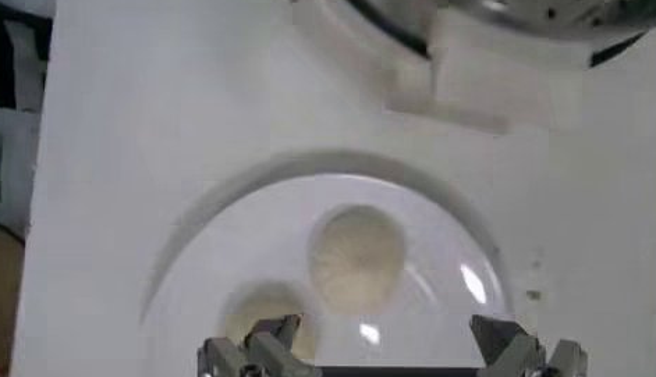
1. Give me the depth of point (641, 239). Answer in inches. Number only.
17
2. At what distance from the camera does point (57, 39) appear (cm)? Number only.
40
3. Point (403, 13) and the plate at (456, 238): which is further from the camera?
plate at (456, 238)
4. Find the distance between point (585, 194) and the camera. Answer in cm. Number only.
44
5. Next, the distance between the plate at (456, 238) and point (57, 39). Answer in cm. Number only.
37
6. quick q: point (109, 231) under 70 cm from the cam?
yes
